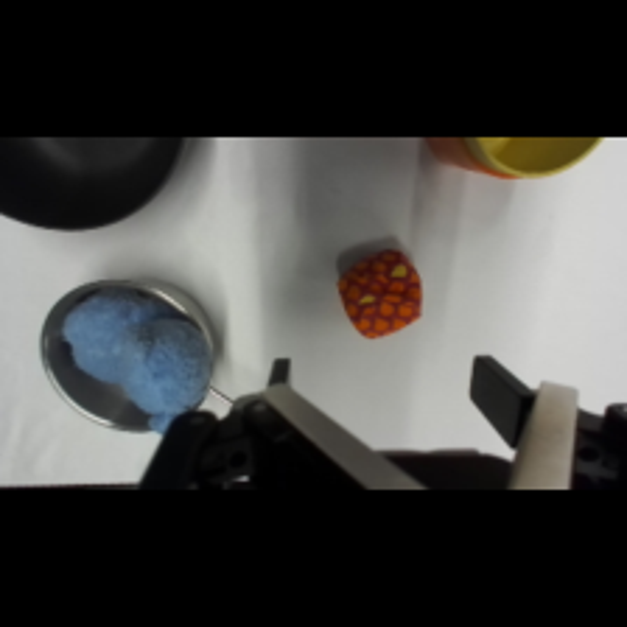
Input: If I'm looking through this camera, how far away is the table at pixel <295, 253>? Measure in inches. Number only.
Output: 11.4
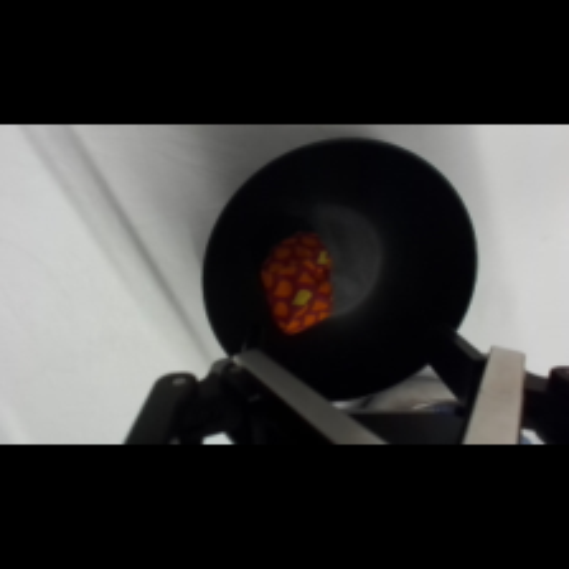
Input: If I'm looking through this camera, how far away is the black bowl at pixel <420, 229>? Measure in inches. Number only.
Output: 8.6
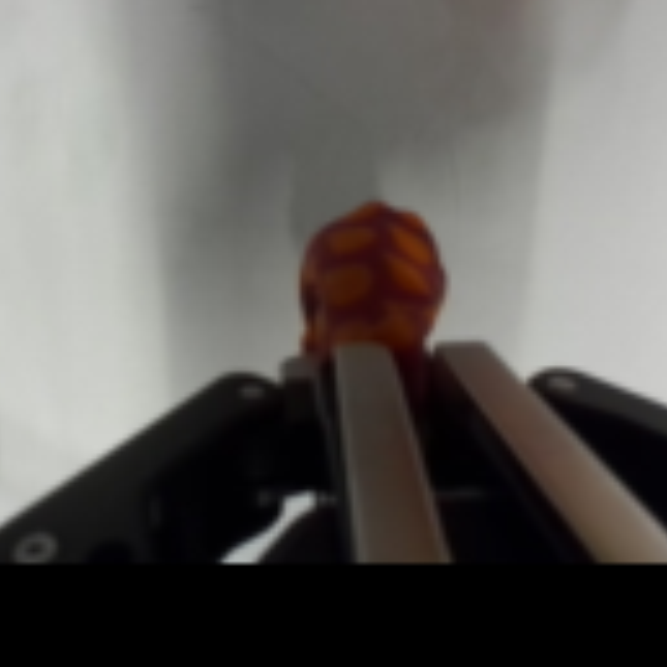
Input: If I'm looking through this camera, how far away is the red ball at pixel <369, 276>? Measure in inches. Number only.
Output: 5.4
